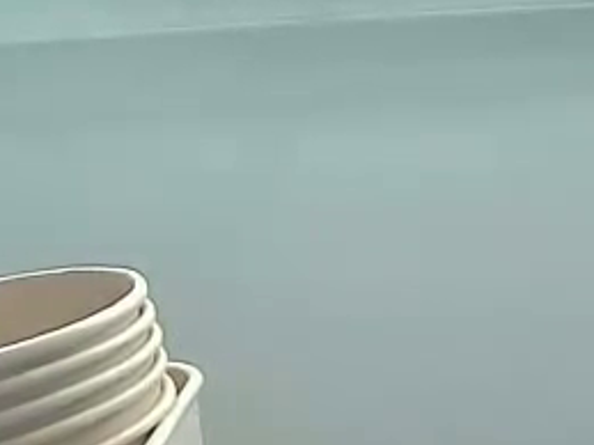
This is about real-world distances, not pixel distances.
Measured point to point, the spot at <303, 97> and the spot at <276, 182> are 4 cm apart.
The distance from the camera to the spot at <430, 251> is 45 cm.
The z-distance from the camera to the spot at <530, 125> is 44 cm.
